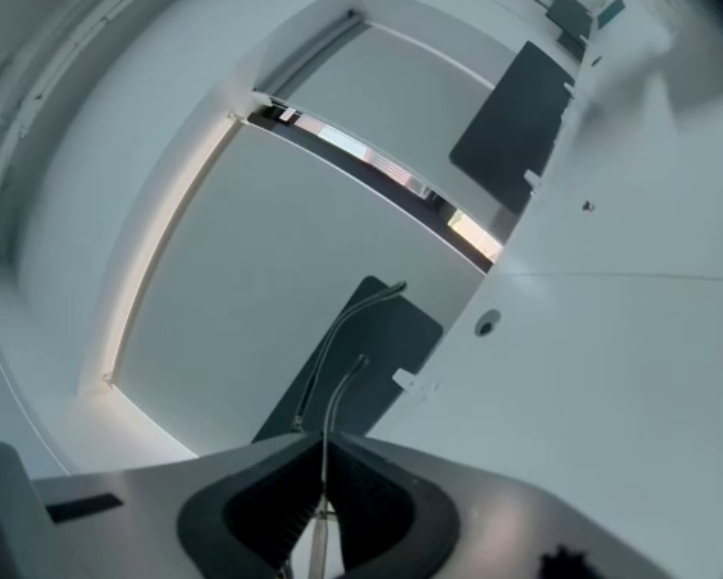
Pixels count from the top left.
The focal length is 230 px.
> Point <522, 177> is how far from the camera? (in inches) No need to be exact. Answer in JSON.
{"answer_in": 22}
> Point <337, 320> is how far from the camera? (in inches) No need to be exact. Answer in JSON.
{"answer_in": 20}
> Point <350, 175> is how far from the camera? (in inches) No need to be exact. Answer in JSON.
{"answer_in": 29}
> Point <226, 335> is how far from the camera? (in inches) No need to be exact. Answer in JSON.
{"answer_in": 26}
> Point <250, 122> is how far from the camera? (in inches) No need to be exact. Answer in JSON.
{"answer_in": 29}
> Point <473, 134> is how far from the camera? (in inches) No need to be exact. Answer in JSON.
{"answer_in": 21}
